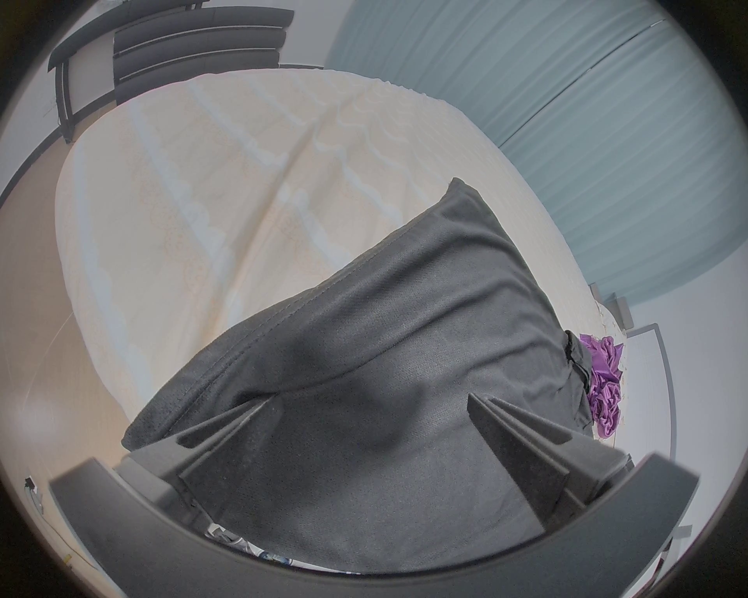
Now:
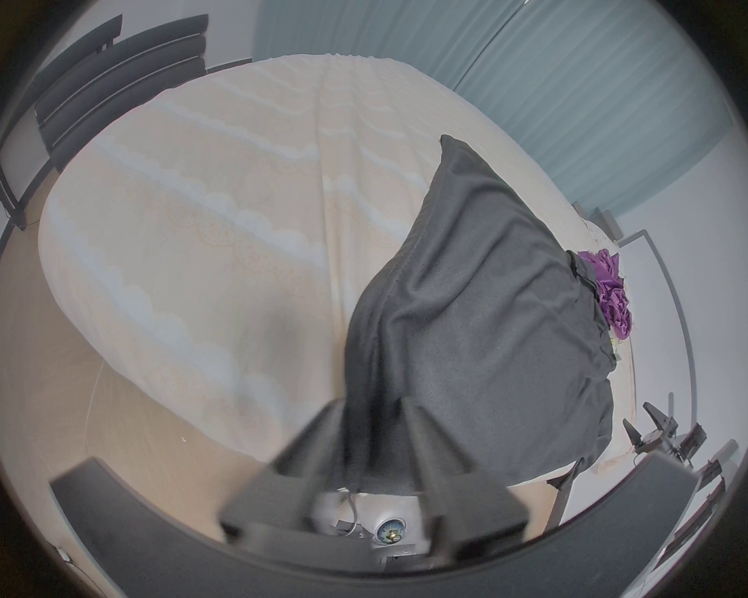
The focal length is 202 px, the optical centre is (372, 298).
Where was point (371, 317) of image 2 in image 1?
[246, 337]
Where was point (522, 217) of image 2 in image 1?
[519, 283]
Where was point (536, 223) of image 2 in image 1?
[536, 293]
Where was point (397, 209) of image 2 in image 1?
[350, 236]
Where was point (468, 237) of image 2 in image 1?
[428, 286]
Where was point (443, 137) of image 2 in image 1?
[454, 180]
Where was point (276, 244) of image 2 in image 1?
[201, 239]
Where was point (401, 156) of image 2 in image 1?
[388, 186]
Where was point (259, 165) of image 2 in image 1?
[232, 164]
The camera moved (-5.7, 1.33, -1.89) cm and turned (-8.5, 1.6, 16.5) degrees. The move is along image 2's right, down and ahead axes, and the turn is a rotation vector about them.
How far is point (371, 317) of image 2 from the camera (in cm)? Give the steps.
In image 1: (246, 337)
Lens distortion: too large to triangulate
Depth ≈ 10.8 cm
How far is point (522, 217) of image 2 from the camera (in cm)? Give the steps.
In image 1: (519, 283)
Lens distortion: too large to triangulate
Depth ≈ 26.7 cm
